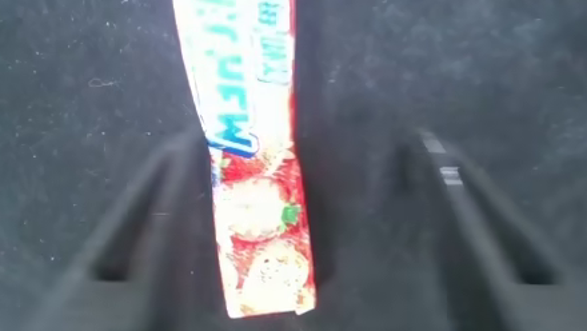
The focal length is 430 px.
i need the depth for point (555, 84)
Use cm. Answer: Close to 13.4 cm.
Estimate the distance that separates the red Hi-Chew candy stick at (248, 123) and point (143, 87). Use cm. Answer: Around 3.4 cm.
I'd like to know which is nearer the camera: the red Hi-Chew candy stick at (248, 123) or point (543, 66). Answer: I'd say the red Hi-Chew candy stick at (248, 123).
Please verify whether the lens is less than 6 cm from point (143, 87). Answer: No
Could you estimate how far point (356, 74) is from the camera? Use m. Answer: Maybe 0.126 m.
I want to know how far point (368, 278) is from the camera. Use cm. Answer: 15.8 cm.
